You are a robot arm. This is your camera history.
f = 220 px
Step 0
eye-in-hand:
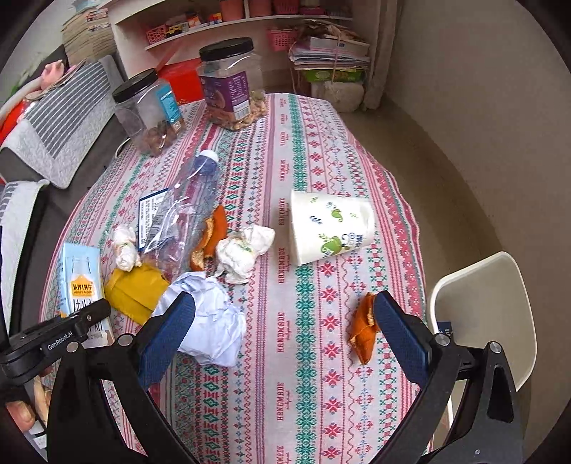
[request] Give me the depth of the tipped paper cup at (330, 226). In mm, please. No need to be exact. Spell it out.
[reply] Two hundred four millimetres
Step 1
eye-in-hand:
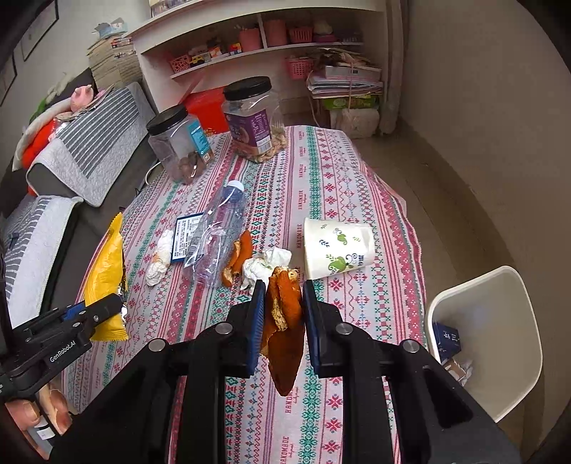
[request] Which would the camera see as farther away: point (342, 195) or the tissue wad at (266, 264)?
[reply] Point (342, 195)
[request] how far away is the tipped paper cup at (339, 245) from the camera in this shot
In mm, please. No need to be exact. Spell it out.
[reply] Two hundred forty-seven millimetres
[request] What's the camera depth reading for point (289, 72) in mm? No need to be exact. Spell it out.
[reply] Nine hundred thirteen millimetres
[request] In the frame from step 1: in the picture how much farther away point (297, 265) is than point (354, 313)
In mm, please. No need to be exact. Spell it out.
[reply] Fifty-one millimetres
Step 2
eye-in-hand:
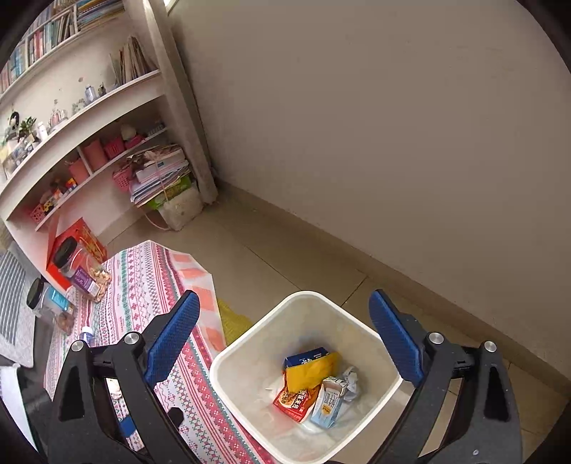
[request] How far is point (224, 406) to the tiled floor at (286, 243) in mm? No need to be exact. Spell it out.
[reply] Six hundred twenty-eight millimetres
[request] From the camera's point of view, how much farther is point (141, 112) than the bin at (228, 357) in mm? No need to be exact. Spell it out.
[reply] Five hundred eighty-two millimetres
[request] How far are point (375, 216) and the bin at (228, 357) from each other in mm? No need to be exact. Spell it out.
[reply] Four hundred forty millimetres
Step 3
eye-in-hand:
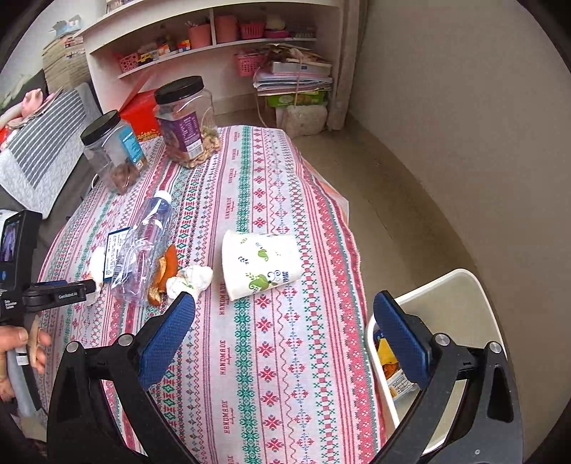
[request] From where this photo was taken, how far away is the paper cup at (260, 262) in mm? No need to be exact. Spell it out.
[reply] Two hundred twenty-eight millimetres
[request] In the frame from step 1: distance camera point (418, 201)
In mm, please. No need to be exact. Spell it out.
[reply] Six hundred seventy millimetres
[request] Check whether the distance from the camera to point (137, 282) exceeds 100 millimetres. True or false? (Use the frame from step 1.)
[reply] True
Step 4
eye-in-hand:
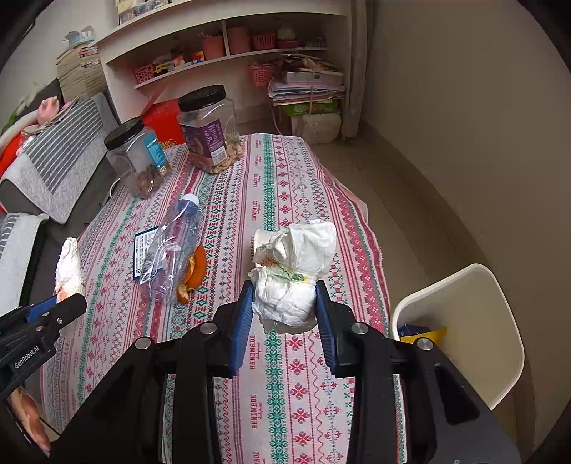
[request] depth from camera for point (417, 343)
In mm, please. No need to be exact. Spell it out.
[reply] Sixty-three millimetres
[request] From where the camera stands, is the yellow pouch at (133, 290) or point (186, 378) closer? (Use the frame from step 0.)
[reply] Point (186, 378)
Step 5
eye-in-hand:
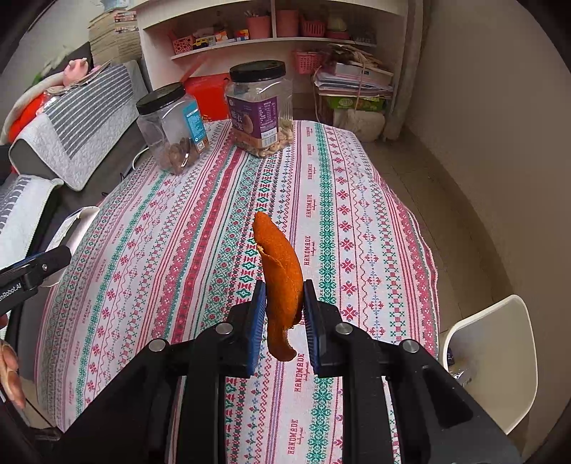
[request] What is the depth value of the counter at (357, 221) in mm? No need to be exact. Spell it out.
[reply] Two hundred ninety-four millimetres
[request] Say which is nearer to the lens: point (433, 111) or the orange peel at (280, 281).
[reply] The orange peel at (280, 281)
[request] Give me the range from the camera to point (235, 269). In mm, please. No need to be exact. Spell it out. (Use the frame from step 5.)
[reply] Two hundred sixty-two millimetres
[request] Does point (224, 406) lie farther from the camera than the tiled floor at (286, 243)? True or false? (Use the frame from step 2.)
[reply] False
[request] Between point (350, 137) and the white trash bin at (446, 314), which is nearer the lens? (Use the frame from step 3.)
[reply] The white trash bin at (446, 314)
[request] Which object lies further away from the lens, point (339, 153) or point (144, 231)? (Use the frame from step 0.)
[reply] Point (339, 153)
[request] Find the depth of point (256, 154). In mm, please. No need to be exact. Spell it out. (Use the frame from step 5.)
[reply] Three hundred ninety-three millimetres
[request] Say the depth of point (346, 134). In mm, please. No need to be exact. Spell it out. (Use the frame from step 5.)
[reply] Four hundred sixty millimetres
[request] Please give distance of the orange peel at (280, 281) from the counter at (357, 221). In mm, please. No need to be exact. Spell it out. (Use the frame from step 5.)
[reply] Two hundred nineteen millimetres
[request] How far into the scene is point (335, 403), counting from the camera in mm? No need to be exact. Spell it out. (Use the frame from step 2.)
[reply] Three hundred forty-six millimetres
